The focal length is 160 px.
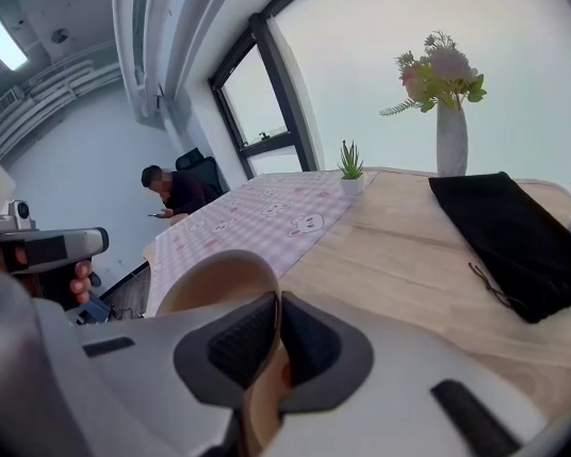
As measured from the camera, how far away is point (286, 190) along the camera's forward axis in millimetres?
607

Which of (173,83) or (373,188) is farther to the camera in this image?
(173,83)

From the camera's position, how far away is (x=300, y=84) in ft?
2.614

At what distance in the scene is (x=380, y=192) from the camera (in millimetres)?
376

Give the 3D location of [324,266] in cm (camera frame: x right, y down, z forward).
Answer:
(6.3, 6.3, 25.8)

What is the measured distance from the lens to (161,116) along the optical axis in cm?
156.8

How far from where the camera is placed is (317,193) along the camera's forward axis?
486 mm

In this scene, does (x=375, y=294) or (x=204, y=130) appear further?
(x=204, y=130)

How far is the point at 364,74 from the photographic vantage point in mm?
541

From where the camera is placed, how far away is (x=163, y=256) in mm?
494

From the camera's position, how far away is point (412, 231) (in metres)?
0.241

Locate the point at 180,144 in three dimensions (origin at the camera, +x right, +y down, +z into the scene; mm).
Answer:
(-1412, -1107, 1743)

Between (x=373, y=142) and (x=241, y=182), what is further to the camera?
(x=241, y=182)

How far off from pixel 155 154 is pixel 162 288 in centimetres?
249.5

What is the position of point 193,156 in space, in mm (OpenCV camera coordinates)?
(-1028, -792, 1525)

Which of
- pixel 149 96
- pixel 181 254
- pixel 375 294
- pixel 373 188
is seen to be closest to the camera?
pixel 375 294

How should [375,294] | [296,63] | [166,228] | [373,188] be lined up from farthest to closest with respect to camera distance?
1. [166,228]
2. [296,63]
3. [373,188]
4. [375,294]

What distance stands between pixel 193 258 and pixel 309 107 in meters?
1.075

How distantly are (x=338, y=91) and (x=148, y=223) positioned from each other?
280.5 cm

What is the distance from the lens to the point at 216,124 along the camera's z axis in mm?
1404

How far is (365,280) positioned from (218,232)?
1.430ft

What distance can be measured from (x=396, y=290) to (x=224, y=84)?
1947 millimetres

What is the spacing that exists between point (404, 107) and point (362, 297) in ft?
1.203
